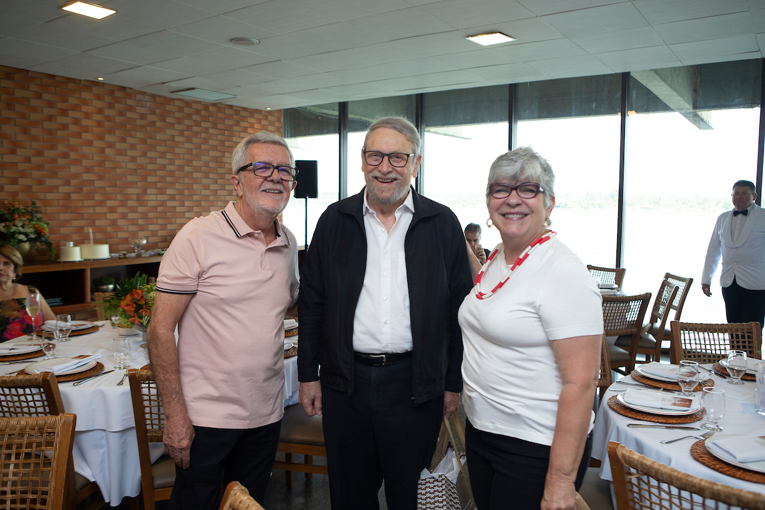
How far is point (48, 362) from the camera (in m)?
2.59
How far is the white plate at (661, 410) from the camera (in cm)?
206.6
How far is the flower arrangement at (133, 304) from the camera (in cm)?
275.6
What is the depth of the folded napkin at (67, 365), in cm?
260.5
